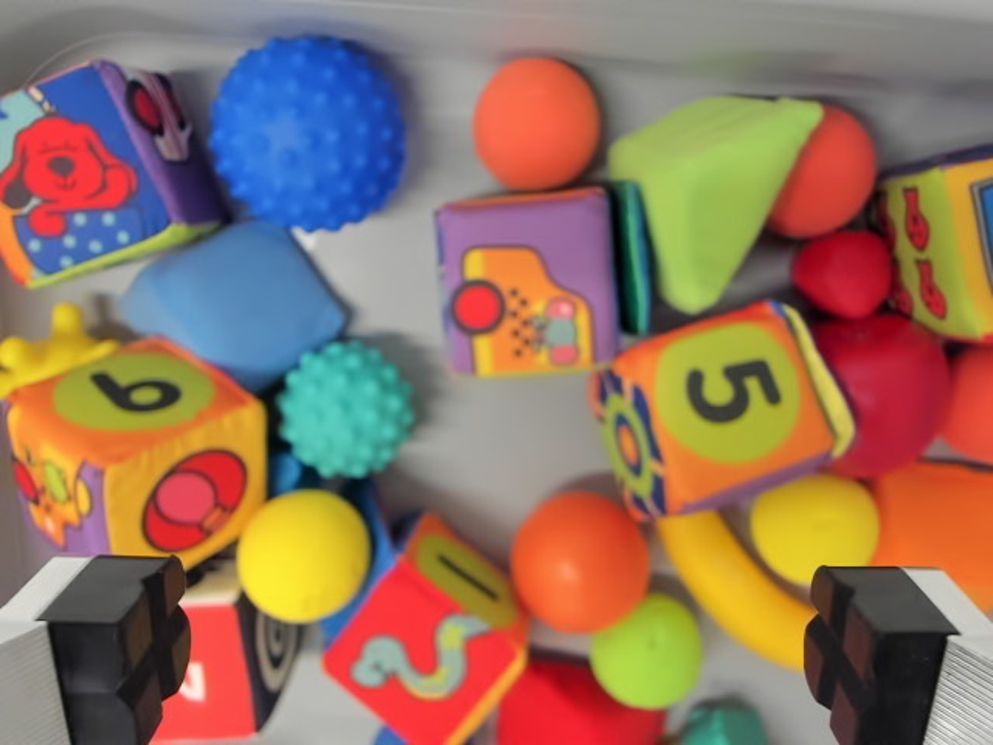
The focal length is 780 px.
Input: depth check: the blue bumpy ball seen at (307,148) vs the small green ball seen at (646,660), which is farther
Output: the small green ball
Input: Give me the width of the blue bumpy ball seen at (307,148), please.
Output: 3.2 inches
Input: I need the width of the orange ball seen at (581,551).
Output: 2.7 inches
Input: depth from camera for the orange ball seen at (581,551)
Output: 15.2 inches
